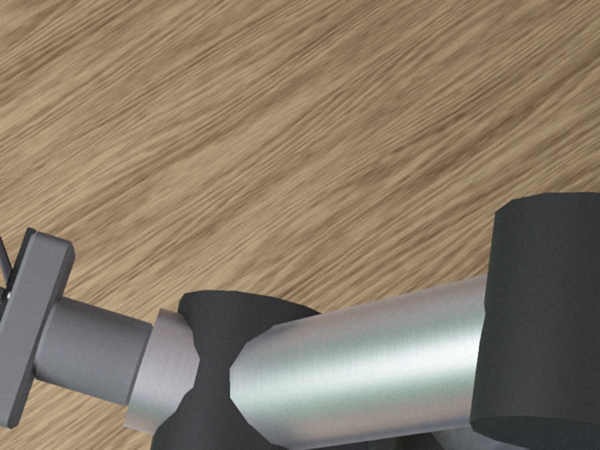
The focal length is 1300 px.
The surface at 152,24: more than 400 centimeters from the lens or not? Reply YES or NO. NO
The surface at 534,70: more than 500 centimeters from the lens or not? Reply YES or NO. NO
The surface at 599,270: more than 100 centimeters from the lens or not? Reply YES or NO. NO
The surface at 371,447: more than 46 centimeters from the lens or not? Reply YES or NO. YES
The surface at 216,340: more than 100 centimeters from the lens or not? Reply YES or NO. NO
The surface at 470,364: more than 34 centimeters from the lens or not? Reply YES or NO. YES
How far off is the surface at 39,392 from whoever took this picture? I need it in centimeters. 200.2
